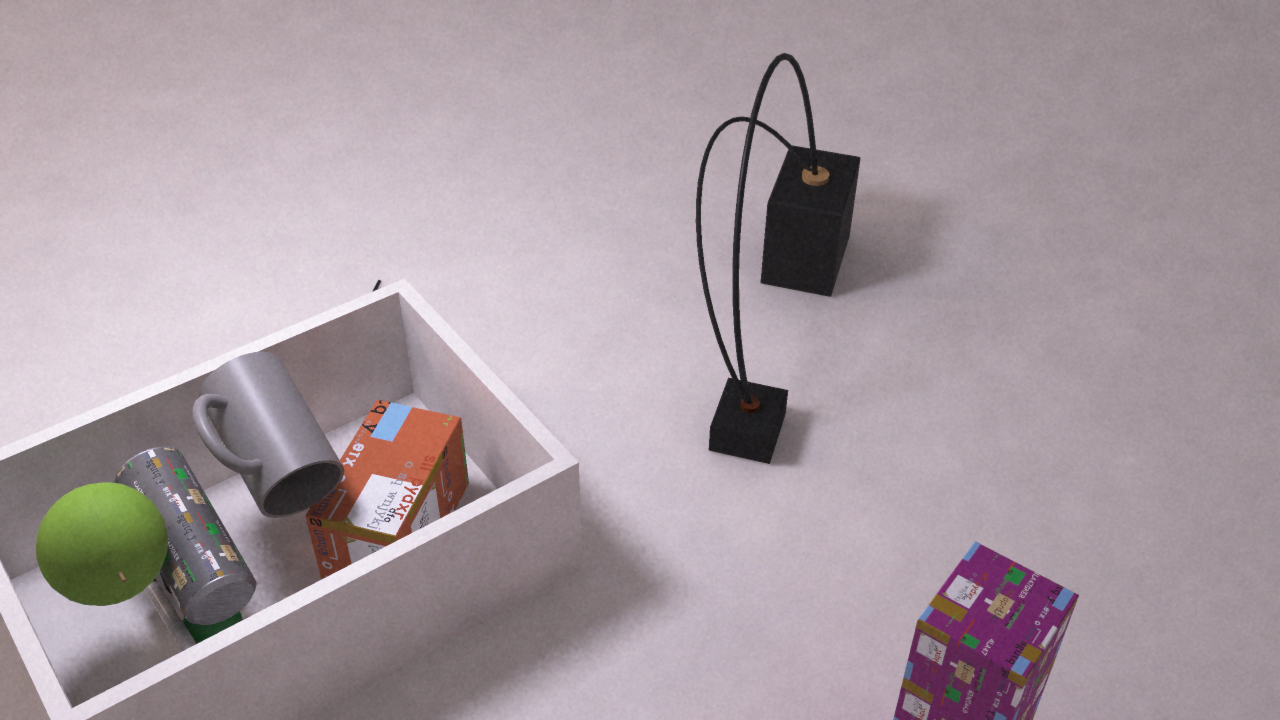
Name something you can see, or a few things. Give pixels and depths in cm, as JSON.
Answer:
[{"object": "box", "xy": [389, 484], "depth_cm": 100.7}]

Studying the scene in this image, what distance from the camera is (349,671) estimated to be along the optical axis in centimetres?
94.8

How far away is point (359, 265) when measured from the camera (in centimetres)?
133.0

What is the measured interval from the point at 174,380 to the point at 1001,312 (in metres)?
0.75

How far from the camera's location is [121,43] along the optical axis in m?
1.65

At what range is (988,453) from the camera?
3.763 ft

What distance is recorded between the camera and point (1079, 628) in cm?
101.4

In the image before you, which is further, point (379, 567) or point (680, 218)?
point (680, 218)

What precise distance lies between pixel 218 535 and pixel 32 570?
200 millimetres

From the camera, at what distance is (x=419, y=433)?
104.6cm

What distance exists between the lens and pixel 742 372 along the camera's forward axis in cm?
111.9

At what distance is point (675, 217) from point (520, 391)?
0.30m

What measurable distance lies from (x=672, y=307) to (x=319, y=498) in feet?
1.40

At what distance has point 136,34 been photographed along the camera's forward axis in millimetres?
1662

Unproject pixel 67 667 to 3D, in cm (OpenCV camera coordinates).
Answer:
(-41.9, 22.5, 97.9)

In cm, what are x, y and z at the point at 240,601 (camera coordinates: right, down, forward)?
(-28.4, 17.2, 95.3)

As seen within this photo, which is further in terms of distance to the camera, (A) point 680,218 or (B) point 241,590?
(A) point 680,218

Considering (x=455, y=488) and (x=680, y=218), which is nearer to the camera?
(x=455, y=488)
